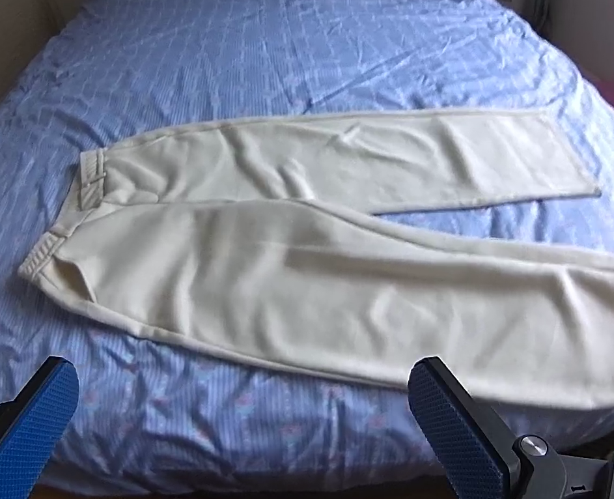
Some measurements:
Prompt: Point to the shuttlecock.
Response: No shuttlecock visible

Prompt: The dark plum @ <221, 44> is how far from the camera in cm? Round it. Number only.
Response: Not in the image

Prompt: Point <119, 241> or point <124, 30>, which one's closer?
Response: point <119, 241>

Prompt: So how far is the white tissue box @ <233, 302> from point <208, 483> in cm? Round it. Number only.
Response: Not found

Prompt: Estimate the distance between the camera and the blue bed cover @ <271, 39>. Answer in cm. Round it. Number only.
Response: 90

